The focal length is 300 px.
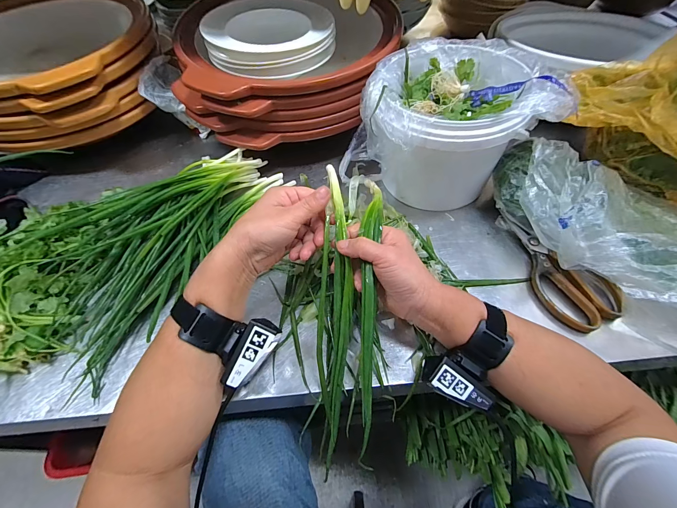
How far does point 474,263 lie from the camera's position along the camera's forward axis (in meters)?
0.43

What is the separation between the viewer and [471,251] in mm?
438

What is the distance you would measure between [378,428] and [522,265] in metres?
0.81

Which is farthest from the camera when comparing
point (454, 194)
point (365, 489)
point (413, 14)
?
point (365, 489)

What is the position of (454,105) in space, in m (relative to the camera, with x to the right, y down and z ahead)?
(0.156, -0.200, 0.411)

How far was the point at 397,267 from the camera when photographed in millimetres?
294

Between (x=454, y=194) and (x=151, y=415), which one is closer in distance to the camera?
(x=151, y=415)

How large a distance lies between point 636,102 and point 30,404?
83.1 cm

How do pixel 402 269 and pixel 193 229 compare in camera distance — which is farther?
pixel 193 229

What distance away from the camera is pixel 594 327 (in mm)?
356

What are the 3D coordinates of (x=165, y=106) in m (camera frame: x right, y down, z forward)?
(-0.314, -0.268, 0.552)

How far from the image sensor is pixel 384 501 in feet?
2.98

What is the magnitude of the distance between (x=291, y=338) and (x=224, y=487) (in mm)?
190

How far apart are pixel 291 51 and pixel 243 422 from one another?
55.1 cm

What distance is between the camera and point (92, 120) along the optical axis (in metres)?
0.47

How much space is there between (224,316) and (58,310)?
0.781 feet

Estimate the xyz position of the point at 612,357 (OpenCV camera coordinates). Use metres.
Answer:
(0.326, 0.123, 0.363)

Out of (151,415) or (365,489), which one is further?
(365,489)

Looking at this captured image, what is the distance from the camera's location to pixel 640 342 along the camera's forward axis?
35.6 cm

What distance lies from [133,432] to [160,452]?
0.096 feet

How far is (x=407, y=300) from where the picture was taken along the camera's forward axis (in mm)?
305

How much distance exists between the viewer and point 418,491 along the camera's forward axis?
924 millimetres

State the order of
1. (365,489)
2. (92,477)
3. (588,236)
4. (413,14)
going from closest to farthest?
(92,477) → (588,236) → (413,14) → (365,489)
